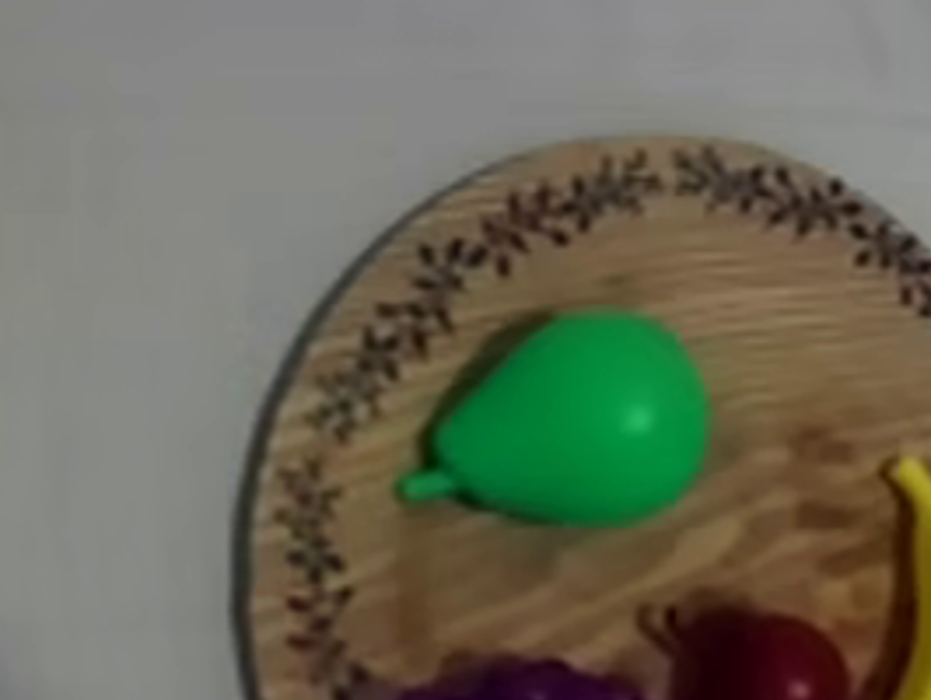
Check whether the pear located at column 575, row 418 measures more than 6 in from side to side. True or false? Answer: False
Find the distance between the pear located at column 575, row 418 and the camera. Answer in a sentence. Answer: In camera coordinates, the pear located at column 575, row 418 has a depth of 41.8 cm.
